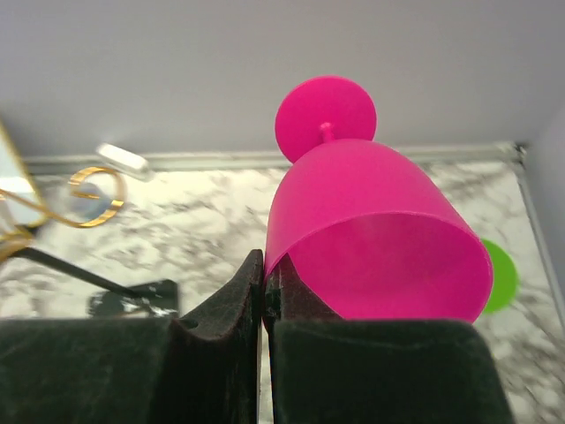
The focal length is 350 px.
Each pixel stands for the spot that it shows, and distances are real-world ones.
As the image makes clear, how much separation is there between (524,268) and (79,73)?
2.363ft

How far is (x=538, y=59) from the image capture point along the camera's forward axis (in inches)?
18.13

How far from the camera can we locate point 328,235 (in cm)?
18.7

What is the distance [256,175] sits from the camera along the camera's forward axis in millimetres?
631

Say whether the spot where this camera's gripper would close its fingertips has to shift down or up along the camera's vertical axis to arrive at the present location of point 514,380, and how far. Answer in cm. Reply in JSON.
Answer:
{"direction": "down", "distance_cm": 20.5}

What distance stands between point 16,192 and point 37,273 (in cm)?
14.3

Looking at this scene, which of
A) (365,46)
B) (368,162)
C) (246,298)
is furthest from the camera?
(365,46)

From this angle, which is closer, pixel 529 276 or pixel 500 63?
pixel 500 63

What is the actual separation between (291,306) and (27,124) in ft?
2.34

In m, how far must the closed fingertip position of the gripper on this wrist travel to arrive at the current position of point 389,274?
0.06

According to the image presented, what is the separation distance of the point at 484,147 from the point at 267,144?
0.39 m

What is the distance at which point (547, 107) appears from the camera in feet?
1.78

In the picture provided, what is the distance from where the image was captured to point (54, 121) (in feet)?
1.96

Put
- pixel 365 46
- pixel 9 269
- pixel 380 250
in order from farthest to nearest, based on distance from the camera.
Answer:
pixel 9 269 → pixel 365 46 → pixel 380 250

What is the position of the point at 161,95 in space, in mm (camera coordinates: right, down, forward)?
(-190, -182, 535)

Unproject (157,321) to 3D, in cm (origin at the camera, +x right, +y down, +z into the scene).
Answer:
(-1.3, 1.1, 3.5)

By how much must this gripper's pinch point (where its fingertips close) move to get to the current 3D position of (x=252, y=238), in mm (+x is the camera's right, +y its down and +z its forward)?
(-46, 24, 429)

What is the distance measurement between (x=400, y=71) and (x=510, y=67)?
15.0 centimetres

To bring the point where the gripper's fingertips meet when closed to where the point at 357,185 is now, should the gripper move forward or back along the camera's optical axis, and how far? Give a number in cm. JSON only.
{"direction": "back", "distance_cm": 3.0}

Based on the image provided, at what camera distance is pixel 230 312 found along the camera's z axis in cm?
8.3

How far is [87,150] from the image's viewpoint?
2.207 feet

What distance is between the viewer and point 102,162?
0.67 meters

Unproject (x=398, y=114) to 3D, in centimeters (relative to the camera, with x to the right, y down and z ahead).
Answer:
(18.7, -16.2, 56.4)

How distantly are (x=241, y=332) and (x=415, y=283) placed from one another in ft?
0.39

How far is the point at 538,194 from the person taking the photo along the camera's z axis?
1.877 ft

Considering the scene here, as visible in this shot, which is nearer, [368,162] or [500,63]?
[368,162]

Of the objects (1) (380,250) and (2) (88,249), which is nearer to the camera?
(1) (380,250)
